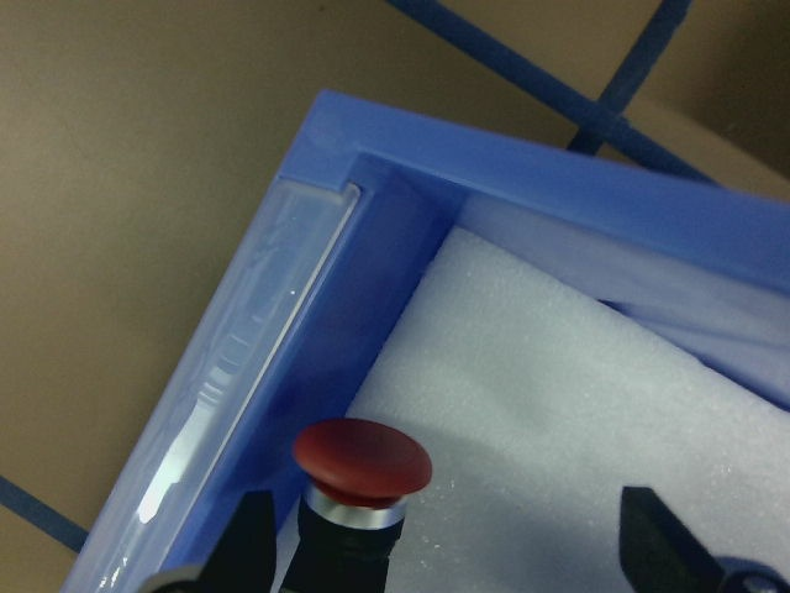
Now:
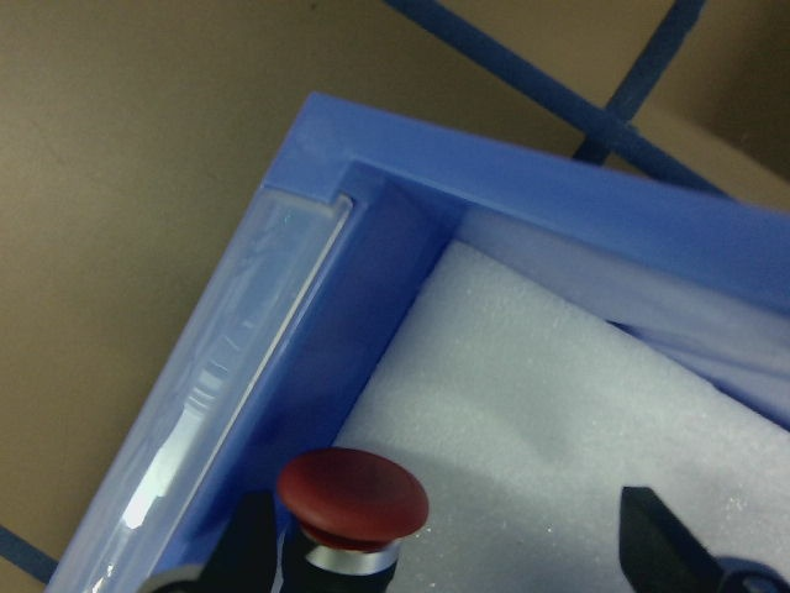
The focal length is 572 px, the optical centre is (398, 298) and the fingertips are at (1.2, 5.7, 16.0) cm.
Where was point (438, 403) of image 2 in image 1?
[441, 378]
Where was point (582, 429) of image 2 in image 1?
[575, 401]
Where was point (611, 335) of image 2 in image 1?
[602, 313]
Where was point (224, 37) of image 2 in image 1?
[238, 38]
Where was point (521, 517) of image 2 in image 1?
[519, 483]
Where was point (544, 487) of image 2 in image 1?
[541, 455]
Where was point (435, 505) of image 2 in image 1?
[438, 471]
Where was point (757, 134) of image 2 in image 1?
[742, 124]
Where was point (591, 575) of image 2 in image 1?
[585, 537]
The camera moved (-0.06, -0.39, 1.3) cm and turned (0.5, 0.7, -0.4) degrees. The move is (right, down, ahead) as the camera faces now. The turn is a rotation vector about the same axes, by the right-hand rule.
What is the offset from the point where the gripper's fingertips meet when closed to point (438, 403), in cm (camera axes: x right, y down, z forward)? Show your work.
In image 1: (441, 378)
Lens distortion: small
With the camera's turn undone = (441, 378) rotated by (-0.5, -0.7, 0.4) degrees = (433, 383)
Shift in y = 383 - 403 = -20 px
Pixels from centre = 383 - 298 = 85 px
Depth = (focal length * move down - pixels from centre * move ahead) / shift = (572 * (-0.39) - 85 * 1.3) / (-20) = (-223.08 - 110.5) / (-20) = -333.58 / (-20) = 16.7 cm
Right of the camera = (x - centre x) * depth / focal length = (438 - 398) * 16.7 / 572 = 1.2 cm
Down from the camera = (y - centre y) * depth / focal length = (403 - 298) * 16.7 / 572 = 3.1 cm
Offset = (right, down, depth) - fingertips = (1.2, 3.1, 16.7) - (1.2, 5.7, 16.0) = (0.0, -2.6, 0.7) cm
Between the fingers? no
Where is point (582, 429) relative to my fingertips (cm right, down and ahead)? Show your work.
In image 1: (575, 401)
Lens distortion: small
With the camera's turn undone = (575, 401) rotated by (-0.5, -0.7, 0.4) degrees = (567, 407)
Shift in y = 407 - 429 = -22 px
Pixels from centre = 407 - 298 = 109 px
Depth = (focal length * move down - pixels from centre * move ahead) / shift = (572 * (-0.39) - 109 * 1.3) / (-22) = (-223.08 - 141.7) / (-22) = -364.78 / (-22) = 16.6 cm
Right of the camera = (x - centre x) * depth / focal length = (582 - 398) * 16.6 / 572 = 5.3 cm
Down from the camera = (y - centre y) * depth / focal length = (429 - 298) * 16.6 / 572 = 3.8 cm
Offset = (right, down, depth) - fingertips = (5.3, 3.8, 16.6) - (1.2, 5.7, 16.0) = (4.1, -1.9, 0.6) cm
Between the fingers? maybe
